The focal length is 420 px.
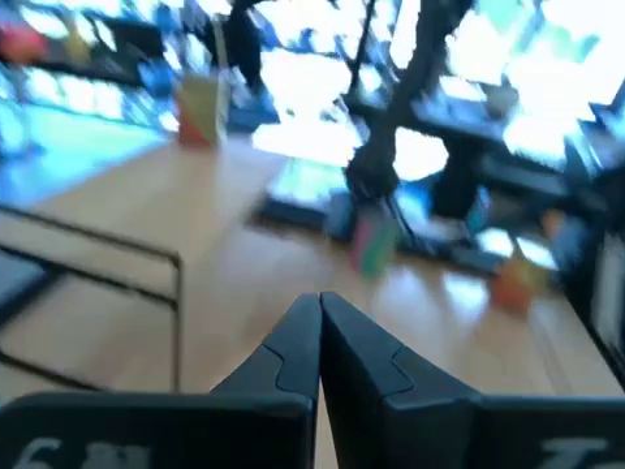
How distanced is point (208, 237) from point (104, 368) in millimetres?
179

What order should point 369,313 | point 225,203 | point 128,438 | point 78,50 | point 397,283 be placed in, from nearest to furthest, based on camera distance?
1. point 128,438
2. point 225,203
3. point 369,313
4. point 397,283
5. point 78,50

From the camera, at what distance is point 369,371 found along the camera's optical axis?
0.066 meters

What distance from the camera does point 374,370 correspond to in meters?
0.067

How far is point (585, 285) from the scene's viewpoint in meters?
0.731

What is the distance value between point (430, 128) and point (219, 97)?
0.634 metres

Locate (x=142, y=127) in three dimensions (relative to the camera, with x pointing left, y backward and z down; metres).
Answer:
(1.311, -3.147, -0.829)

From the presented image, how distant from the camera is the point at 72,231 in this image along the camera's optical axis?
0.308 metres

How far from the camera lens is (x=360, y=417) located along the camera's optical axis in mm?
70

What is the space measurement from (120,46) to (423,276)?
216.8 centimetres

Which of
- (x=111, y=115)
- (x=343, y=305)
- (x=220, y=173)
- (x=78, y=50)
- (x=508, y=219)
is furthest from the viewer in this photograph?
(x=111, y=115)

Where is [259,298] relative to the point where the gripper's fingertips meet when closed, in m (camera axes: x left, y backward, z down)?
(0.072, -0.456, 0.067)

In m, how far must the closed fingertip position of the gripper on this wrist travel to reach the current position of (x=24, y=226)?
0.354

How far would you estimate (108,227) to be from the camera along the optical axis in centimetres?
37.9

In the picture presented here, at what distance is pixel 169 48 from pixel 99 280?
7.625ft

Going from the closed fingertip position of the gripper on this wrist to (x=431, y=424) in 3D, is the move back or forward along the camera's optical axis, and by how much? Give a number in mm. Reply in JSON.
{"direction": "back", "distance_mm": 64}

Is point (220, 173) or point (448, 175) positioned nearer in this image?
point (220, 173)

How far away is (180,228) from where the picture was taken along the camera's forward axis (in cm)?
40.4

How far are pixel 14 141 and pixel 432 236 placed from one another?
126.21 inches

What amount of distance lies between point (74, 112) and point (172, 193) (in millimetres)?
3206

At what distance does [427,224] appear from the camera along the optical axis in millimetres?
832

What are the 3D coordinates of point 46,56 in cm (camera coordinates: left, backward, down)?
(141.7, -211.9, -94.8)

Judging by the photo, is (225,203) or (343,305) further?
(225,203)

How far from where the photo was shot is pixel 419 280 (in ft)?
2.240

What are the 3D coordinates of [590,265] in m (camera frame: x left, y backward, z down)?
(-0.451, -0.723, 0.050)

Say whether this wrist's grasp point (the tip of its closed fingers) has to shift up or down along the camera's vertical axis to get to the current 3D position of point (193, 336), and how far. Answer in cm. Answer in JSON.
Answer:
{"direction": "down", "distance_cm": 9.9}
